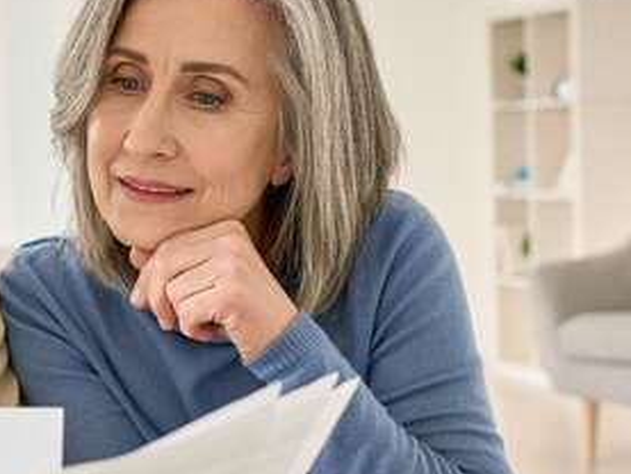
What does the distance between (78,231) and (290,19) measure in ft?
1.01

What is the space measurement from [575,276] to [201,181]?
3849 millimetres

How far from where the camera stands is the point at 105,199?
1.42 meters

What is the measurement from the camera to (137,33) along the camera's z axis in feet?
4.63

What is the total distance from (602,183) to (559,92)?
460mm

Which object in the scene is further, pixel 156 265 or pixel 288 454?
pixel 156 265

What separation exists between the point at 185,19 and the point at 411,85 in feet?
19.2

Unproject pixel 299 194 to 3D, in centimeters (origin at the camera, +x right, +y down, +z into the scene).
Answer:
(-2, -4, 148)

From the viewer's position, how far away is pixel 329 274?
1.47m

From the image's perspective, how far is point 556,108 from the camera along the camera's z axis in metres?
6.64

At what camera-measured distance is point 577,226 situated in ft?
20.6

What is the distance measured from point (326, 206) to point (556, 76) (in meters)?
5.40

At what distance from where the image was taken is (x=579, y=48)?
20.3 feet

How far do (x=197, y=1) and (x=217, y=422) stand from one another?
76 centimetres

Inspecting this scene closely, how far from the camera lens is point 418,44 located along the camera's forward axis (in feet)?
23.6

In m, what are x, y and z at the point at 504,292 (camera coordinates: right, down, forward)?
(0.89, 0.27, 7.15)

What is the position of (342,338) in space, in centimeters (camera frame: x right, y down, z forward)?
(3, 10, 148)

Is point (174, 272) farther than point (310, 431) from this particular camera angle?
Yes

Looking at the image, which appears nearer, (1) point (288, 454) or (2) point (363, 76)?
(1) point (288, 454)

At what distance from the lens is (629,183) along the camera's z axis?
6.33 meters

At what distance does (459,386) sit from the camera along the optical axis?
1473 mm
